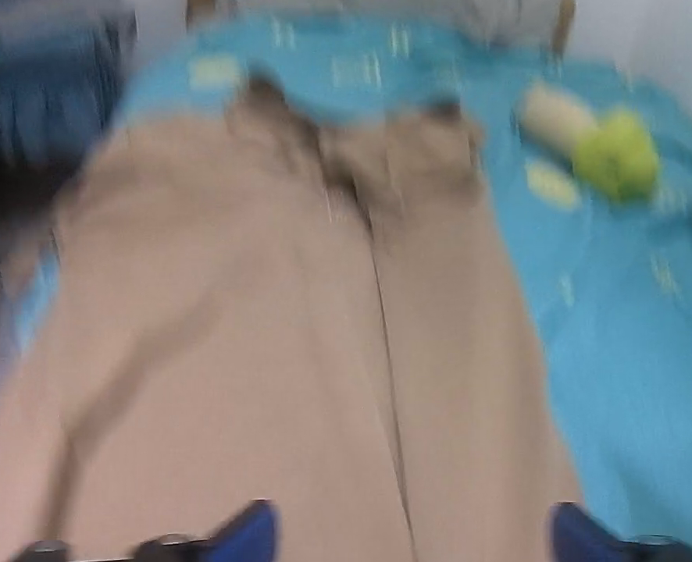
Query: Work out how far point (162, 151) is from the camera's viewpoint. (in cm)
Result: 51.7 cm.
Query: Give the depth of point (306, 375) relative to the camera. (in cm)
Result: 33.4 cm.
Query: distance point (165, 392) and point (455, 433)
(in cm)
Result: 16.2 cm.
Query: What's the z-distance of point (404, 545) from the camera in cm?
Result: 23.7 cm.
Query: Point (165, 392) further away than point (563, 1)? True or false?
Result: False.
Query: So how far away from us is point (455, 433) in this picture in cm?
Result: 29.0 cm.
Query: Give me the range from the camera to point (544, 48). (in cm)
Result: 112.3 cm.
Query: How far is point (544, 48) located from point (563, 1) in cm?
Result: 15.0 cm.
